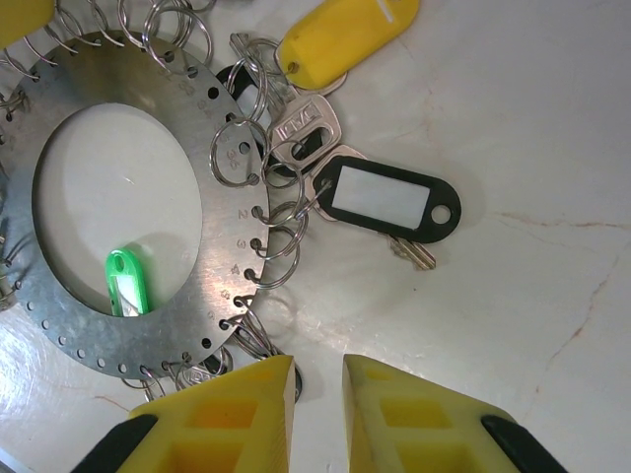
the move from the silver key at pixel (412, 251) to the yellow tag at pixel (342, 32) in camera left/right, up/down, forward/back? Report lengths in centimeters. Count left and up and forward as positive.
Answer:
(2.4, 7.0, -0.7)
Hey, are your fingertips off to the right of the black-tagged key at pixel (392, 201)? Return a boolean.
Answer:
false
Hey, if I want the gripper to keep clear of the black-tagged key at pixel (392, 201), should it head down or up in the picture?
Answer:
down
